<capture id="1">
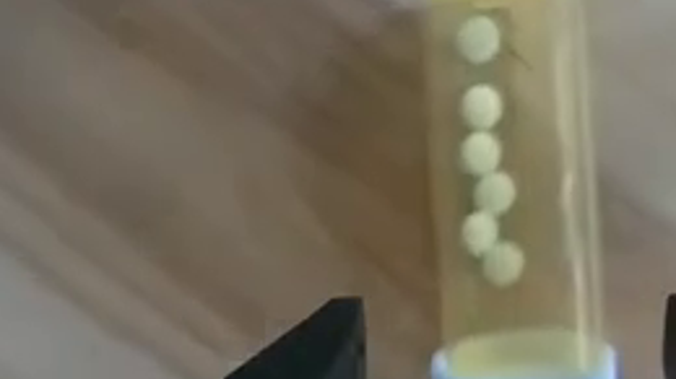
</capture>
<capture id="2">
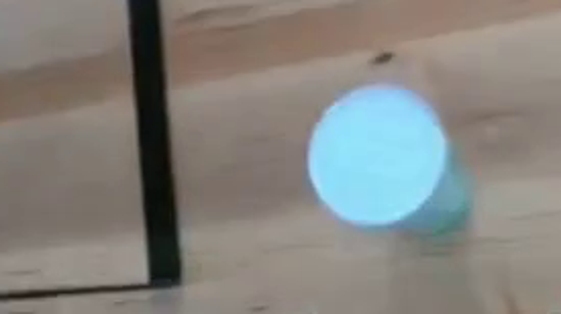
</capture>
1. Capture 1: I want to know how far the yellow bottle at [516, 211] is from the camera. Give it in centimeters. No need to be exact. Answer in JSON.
{"estimate_cm": 13}
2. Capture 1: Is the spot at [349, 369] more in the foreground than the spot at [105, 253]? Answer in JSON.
{"estimate": true}
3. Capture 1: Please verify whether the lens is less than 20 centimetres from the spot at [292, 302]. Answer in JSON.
{"estimate": true}
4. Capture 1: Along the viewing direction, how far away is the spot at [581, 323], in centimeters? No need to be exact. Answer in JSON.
{"estimate_cm": 13}
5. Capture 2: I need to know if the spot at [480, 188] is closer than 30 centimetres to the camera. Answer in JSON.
{"estimate": true}
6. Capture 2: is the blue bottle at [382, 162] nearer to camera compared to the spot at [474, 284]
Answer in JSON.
{"estimate": true}
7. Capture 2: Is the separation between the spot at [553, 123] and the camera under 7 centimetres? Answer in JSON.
{"estimate": false}
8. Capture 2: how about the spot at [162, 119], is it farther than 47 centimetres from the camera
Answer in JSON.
{"estimate": false}
